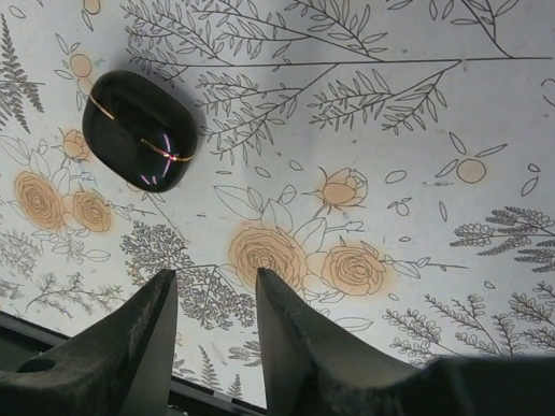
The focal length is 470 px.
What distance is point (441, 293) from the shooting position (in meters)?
0.201

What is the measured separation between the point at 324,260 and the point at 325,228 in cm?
1.7

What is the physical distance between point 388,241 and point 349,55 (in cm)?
7.6

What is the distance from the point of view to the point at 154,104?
18.7 centimetres

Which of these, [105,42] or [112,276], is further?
[112,276]

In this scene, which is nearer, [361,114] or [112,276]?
[361,114]

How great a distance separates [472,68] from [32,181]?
232 millimetres

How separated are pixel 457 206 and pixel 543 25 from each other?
0.064m

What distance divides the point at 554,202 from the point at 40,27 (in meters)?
0.225

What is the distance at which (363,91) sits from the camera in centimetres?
17.4

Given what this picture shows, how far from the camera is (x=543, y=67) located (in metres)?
0.153

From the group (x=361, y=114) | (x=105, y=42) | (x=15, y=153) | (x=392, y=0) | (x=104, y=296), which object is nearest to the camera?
(x=392, y=0)

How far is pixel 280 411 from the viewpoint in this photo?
0.091 metres

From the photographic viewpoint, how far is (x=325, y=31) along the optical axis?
0.555 ft

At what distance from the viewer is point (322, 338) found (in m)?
0.089

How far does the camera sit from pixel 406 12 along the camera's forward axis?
15.8 cm

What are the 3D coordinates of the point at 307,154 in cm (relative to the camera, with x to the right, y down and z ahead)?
(1.1, -2.2, 19.3)

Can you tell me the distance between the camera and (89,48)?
20.5 cm

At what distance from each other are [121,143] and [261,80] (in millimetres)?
65

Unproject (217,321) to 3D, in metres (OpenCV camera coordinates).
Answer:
(-0.034, 0.064, 0.258)

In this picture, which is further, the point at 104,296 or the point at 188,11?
the point at 104,296

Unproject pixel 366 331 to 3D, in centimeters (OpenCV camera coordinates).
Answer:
(4.1, 5.8, 22.4)

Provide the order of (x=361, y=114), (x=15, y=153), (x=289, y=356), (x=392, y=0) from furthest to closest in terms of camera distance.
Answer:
(x=15, y=153)
(x=361, y=114)
(x=392, y=0)
(x=289, y=356)
